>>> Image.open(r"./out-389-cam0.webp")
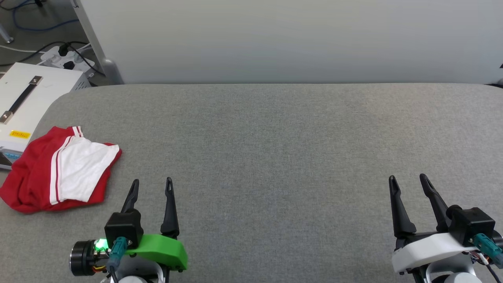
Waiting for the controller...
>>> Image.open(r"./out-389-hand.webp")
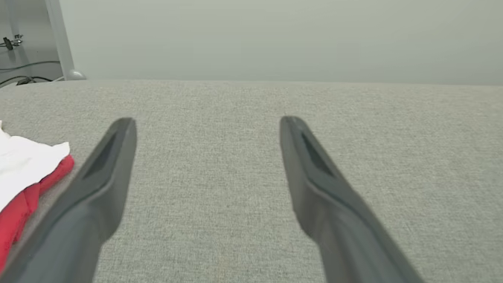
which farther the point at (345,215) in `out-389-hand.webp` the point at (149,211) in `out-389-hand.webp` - The point at (149,211) in `out-389-hand.webp`
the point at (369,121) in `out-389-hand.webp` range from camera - 388mm
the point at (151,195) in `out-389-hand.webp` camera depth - 285mm
